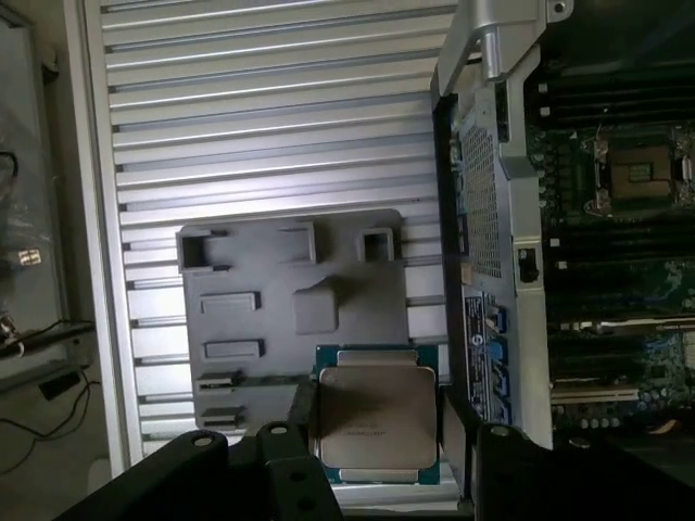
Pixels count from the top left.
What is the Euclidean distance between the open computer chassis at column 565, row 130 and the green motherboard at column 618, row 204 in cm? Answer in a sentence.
The distance is about 8.2 centimetres.
